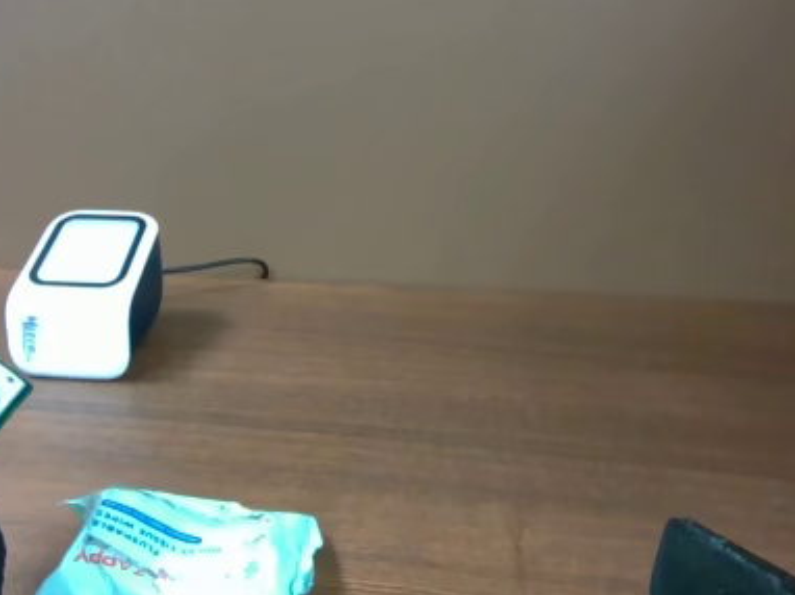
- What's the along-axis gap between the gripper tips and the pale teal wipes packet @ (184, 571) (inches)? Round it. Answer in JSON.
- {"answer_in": 6}
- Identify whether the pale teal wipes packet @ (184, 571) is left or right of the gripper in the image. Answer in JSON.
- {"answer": "left"}
